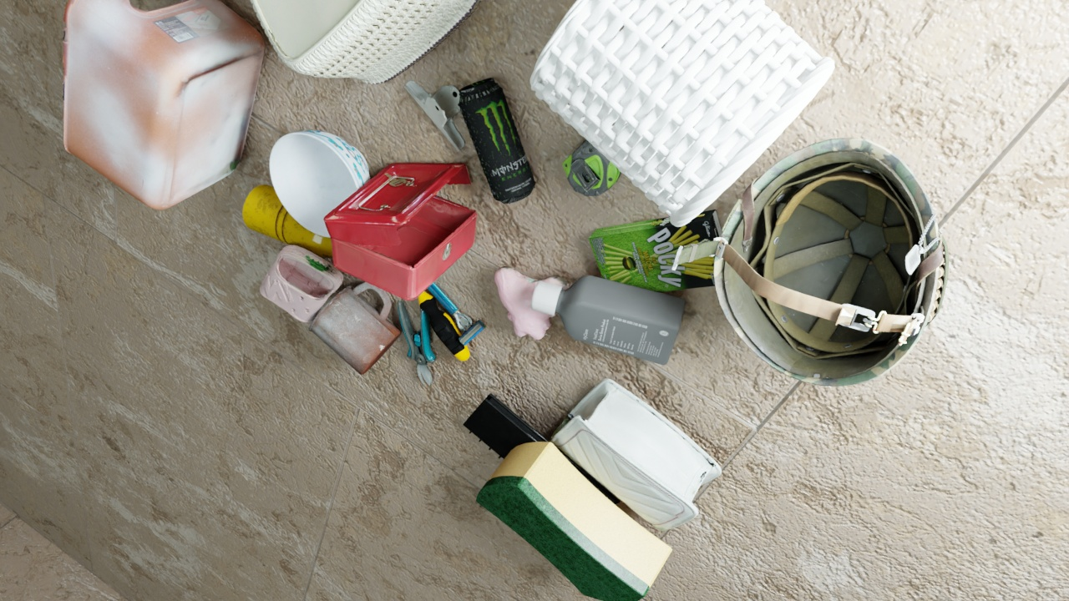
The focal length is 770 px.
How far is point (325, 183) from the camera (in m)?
0.969
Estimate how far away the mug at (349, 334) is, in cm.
113.6
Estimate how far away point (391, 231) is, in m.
0.884
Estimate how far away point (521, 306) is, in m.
0.954
